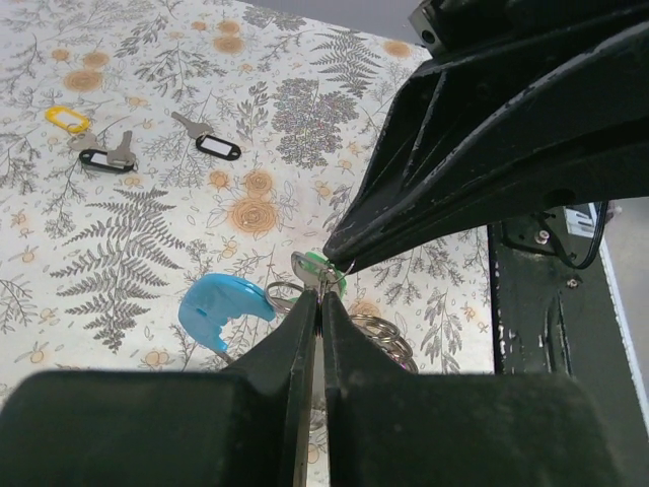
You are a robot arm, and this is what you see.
Am I, at my fingertips, closer than 0.2 metres to the yellow tag at (66, 119)? (yes/no) no
In gripper-forward terms, how far away is the black-rimmed tag at (213, 146) from the tips? Report lengths in m. Leave out the unit. 0.261
Which direction and how far sideways to align the fingertips with the black-rimmed tag at (213, 146)? Report lengths in m. Leave out the unit. Count left as positive. 0.113
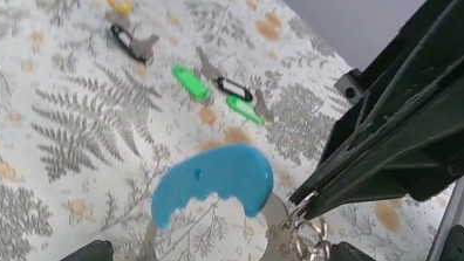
Am I, at my fingertips, closer than 0.8 metres to the green-tagged key at (189, 81)? (yes/no) yes
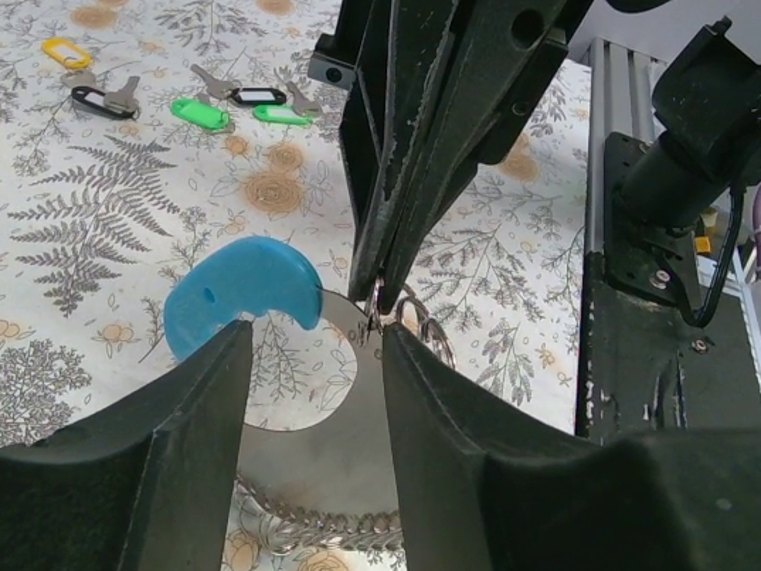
Am I, at my fingertips, closer than 0.8 metres to the black-tagged key at (247, 95)? (yes/no) yes
